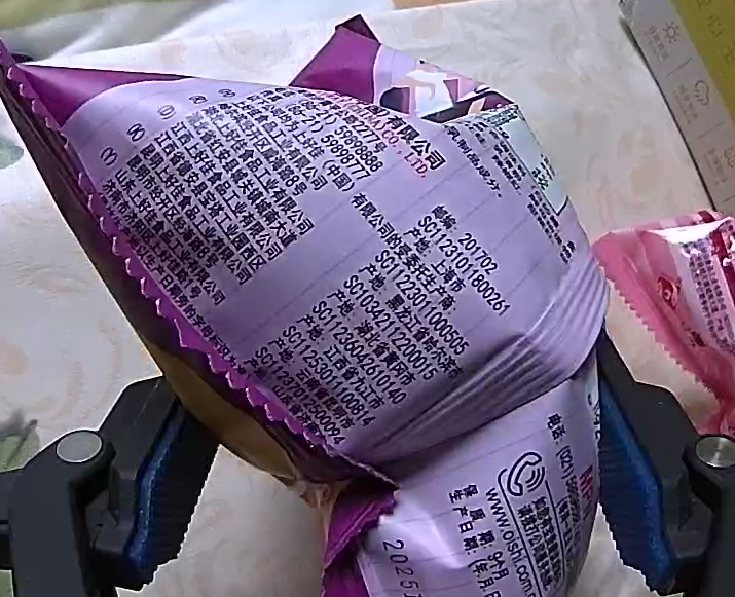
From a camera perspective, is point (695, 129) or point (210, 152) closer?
point (210, 152)

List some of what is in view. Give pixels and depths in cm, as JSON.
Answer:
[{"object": "purple pack", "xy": [341, 278], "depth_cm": 7.5}]

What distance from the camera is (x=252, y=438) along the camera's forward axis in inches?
3.42

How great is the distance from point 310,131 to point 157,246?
2.4 centimetres

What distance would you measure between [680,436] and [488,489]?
30 millimetres

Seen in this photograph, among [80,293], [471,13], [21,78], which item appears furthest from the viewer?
[471,13]

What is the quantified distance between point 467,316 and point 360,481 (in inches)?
1.16

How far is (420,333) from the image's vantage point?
7.7 cm

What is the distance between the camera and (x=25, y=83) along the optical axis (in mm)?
67

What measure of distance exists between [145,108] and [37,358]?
115 millimetres

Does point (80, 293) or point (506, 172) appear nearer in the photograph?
point (506, 172)

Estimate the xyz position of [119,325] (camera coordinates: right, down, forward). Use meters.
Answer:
(-0.069, 0.010, 0.169)

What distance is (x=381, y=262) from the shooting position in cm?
7.5

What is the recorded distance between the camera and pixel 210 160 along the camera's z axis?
2.87 inches

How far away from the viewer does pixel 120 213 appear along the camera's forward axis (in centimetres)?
7.3

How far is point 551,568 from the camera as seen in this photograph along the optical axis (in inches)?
3.47

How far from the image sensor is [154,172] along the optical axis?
7.2cm

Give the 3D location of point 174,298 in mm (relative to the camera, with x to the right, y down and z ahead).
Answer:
(-24, 1, 76)
